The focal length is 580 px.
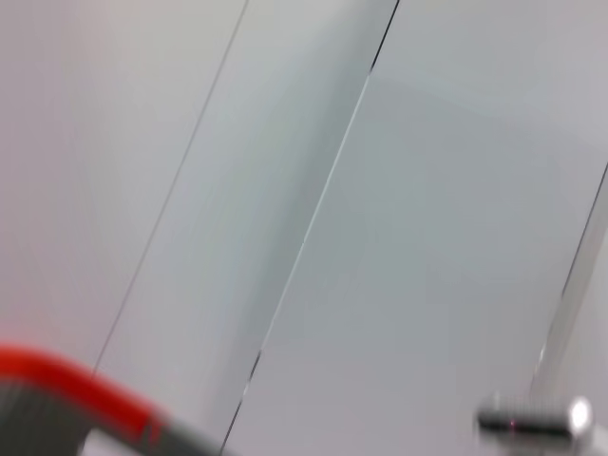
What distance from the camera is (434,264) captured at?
0.88m

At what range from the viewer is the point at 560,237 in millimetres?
841

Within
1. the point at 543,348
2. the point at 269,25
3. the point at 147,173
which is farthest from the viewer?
the point at 543,348

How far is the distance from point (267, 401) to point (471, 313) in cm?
34.5

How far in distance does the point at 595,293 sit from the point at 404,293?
26.3 centimetres

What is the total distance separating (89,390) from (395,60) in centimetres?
70.3

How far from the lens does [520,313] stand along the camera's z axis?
33.08 inches

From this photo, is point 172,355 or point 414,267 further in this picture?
point 414,267

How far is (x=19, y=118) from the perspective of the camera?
43.6cm

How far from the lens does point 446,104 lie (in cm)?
91.3

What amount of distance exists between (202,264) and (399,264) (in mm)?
339

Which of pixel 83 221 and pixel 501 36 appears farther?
pixel 501 36

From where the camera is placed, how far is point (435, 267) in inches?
34.74

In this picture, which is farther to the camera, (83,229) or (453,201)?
(453,201)

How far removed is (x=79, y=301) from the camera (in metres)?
0.54

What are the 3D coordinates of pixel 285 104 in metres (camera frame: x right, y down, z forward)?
(-0.016, -0.165, 0.747)

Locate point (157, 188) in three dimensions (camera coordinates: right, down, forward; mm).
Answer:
(-142, -44, 583)

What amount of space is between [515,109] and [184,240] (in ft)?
1.80

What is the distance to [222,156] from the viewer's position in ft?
2.18

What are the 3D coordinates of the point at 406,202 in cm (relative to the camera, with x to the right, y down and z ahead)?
(17.0, -4.6, 91.0)

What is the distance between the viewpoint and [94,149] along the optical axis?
1.650ft

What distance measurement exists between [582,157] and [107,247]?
676 mm

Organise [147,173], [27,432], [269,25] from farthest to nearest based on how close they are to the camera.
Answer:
[269,25]
[147,173]
[27,432]
